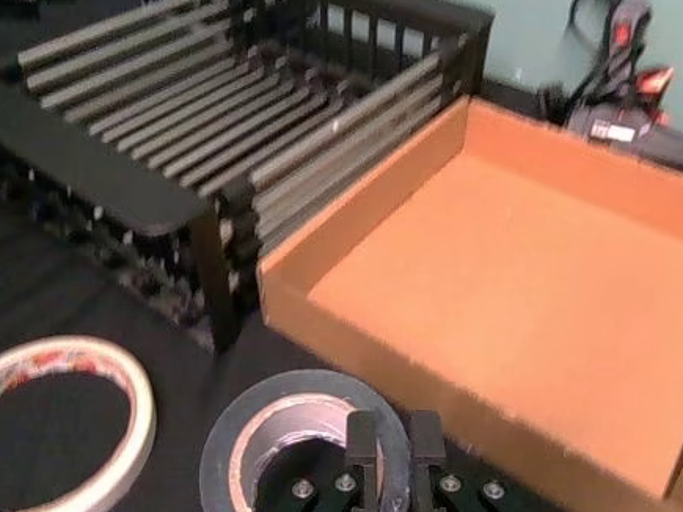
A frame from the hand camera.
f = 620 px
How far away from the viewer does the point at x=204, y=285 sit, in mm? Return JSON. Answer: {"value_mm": 266}
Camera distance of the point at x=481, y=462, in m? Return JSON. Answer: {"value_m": 0.258}
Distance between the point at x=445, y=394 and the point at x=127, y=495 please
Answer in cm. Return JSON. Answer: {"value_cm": 13.3}
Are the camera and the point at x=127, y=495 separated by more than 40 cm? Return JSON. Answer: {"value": false}
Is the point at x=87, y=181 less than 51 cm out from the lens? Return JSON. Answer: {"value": true}
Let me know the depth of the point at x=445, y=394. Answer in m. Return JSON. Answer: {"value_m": 0.250}
